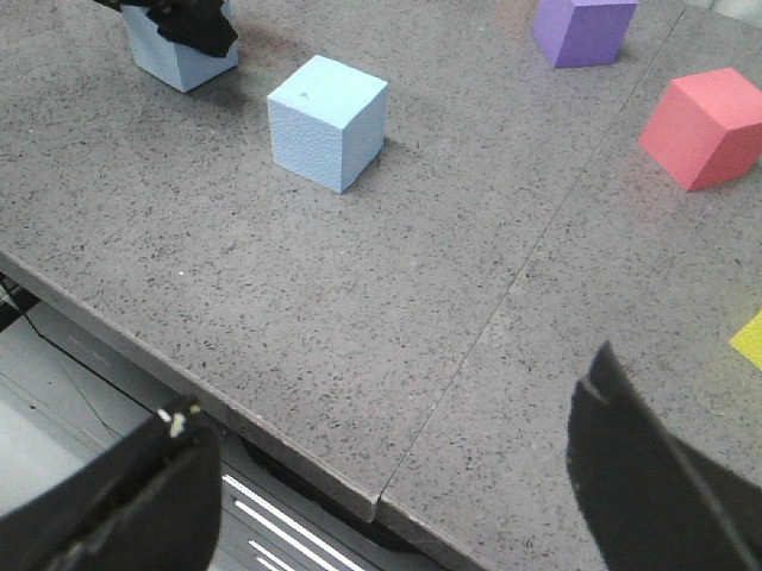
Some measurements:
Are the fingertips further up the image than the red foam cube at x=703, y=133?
No.

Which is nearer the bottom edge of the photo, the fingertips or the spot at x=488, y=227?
The fingertips are nearer the bottom of the photo than the spot at x=488, y=227.

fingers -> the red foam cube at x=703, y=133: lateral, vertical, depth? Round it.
It needs 0.23 m to the right, 0.01 m up and 0.34 m forward.

